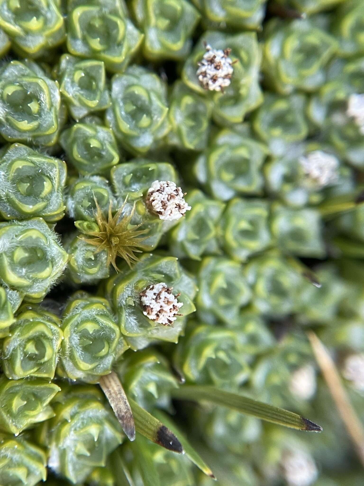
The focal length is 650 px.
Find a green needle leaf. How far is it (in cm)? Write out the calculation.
Location: (245, 407)
Endpoints: (171, 390), (321, 428)
Size in the image = sqrt((321 - 171)^2 + (428 - 390)^2) = 155 px
True size: about 1.3 cm
Depth = focal length * true size / size in the image = 650 * 1.3 / 155 = 5.5 cm
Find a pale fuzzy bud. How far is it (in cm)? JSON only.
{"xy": [215, 69], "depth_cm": 5.8}
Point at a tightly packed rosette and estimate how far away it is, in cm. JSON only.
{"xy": [149, 306], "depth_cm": 5.4}
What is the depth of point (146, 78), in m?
0.059
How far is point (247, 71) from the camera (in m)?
0.060
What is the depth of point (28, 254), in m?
0.052
